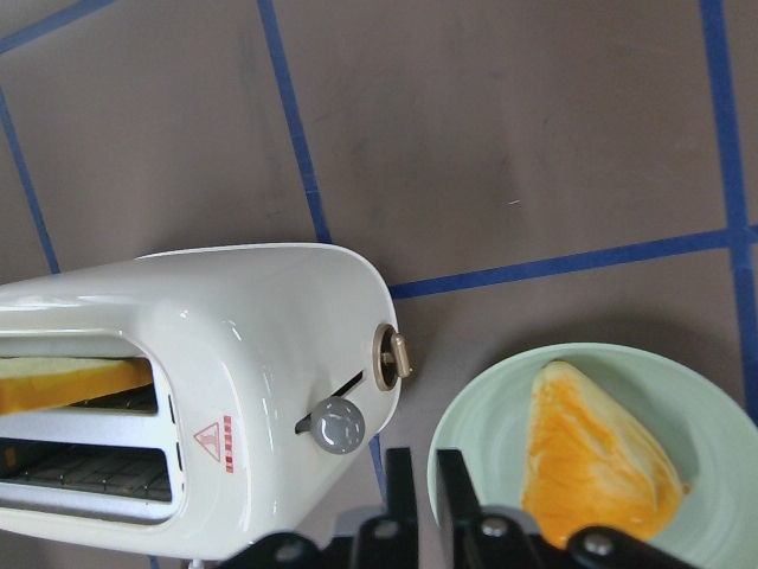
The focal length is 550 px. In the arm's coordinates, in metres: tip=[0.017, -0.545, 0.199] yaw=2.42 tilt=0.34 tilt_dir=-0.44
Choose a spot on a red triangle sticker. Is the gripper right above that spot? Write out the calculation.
Red triangle sticker: pixel (206, 438)
Going straight down, the gripper lands at: (502, 319)
Offset right in the picture ≈ -0.101 m
Offset up in the picture ≈ -0.016 m
Picture right, in the arm's axes = (cos(yaw), sin(yaw)) = (cos(2.42), sin(2.42)) = (-0.751, 0.661)
Picture up, in the arm's axes = (-sin(yaw), cos(yaw)) = (-0.661, -0.751)
Move = offset right · picture right + offset up · picture up = -0.101 · (-0.751, 0.661) + (-0.016) · (-0.661, -0.751) = (0.086, -0.055) m
Goal = tip + move = (0.017, -0.545) + (0.086, -0.055) = (0.103, -0.600) m
Length of the move = √(0.086² + (-0.055)²) = 0.102 m
Lined up (within 0.02 m)? 0.102 ≥ 0.02, so no
